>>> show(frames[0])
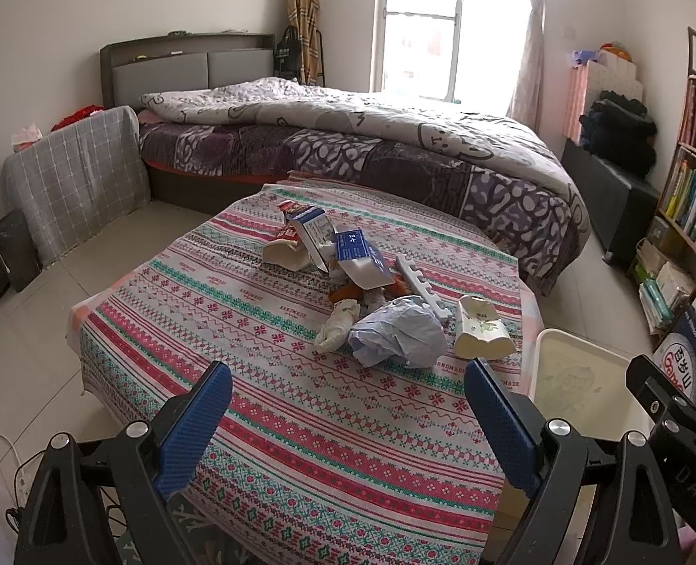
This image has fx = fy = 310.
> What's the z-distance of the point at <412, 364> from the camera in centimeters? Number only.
32.1
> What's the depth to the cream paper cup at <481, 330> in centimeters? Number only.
35.5
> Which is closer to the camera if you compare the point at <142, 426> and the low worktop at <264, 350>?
point at <142, 426>
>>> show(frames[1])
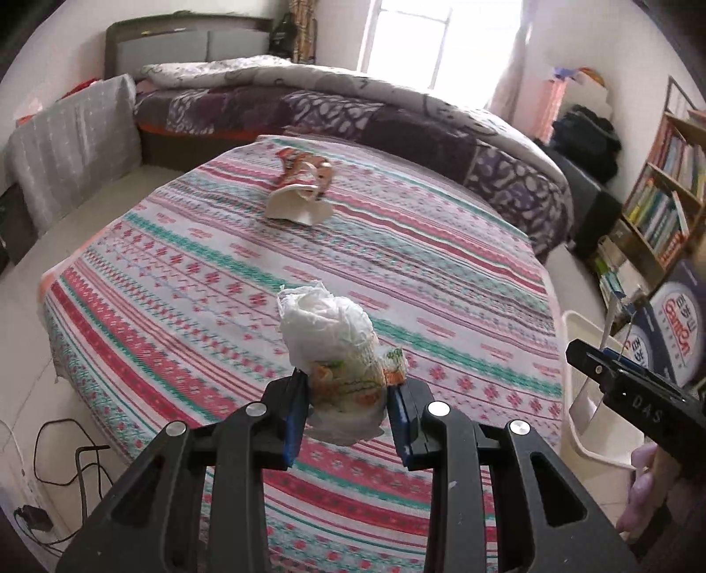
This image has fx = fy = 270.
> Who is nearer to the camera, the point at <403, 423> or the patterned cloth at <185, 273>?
point at <403, 423>
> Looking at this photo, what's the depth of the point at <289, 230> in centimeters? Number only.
30.9
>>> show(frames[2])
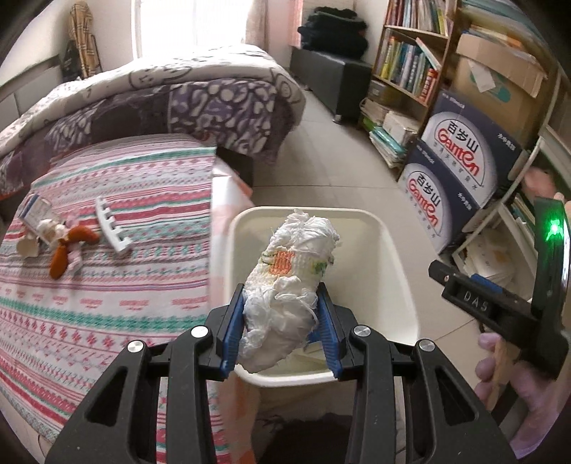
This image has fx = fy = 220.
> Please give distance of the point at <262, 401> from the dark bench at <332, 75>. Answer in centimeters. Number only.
143.1
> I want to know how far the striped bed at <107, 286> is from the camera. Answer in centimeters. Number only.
20.4
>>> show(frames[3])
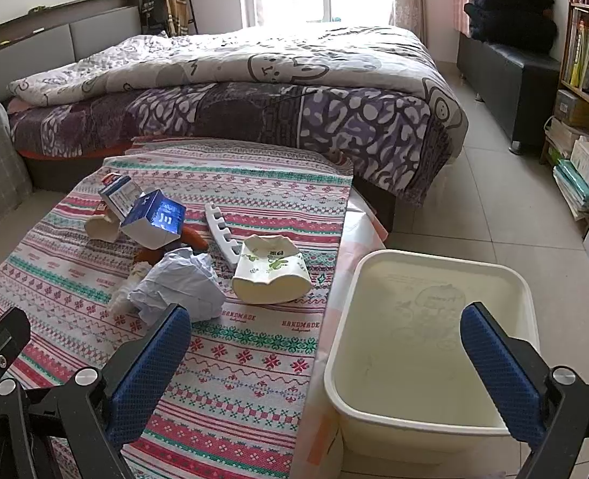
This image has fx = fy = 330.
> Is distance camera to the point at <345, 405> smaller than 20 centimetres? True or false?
false
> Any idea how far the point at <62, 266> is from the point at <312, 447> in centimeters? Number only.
45.4
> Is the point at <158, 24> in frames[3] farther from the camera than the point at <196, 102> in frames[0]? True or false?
true
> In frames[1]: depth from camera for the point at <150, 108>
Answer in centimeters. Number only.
72.0
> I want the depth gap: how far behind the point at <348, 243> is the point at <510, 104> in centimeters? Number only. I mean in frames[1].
129.9
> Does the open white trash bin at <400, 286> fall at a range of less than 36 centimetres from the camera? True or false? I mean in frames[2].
true
